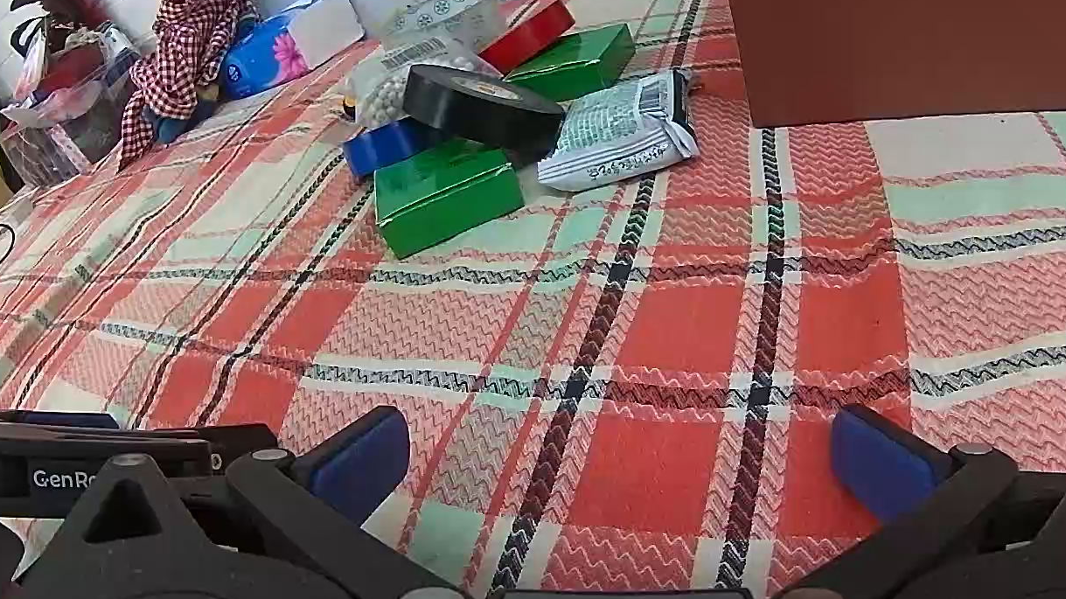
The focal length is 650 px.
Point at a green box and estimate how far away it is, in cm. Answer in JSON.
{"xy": [454, 186], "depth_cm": 24.9}
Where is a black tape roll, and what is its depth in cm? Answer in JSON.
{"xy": [464, 103], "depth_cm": 26.2}
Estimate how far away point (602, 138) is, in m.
0.250
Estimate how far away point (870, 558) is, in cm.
6.3
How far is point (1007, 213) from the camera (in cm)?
18.5
